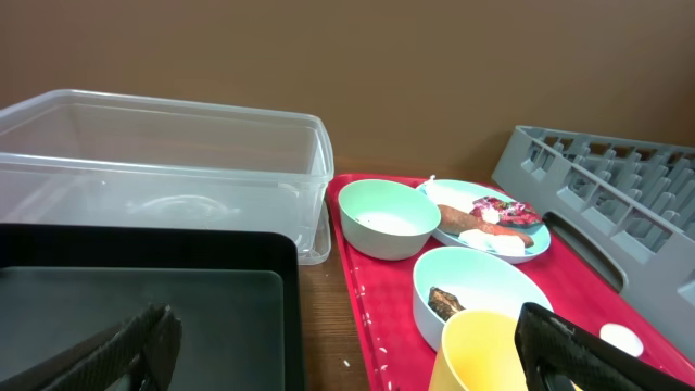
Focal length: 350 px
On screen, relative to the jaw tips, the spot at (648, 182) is higher.
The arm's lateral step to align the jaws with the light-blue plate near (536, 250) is 23.7 centimetres to the right.
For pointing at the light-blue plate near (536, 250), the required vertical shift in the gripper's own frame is down.
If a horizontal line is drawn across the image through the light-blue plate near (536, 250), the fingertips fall below it.
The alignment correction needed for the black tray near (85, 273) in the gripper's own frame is 23.0 centimetres to the left and 12.3 centimetres down.
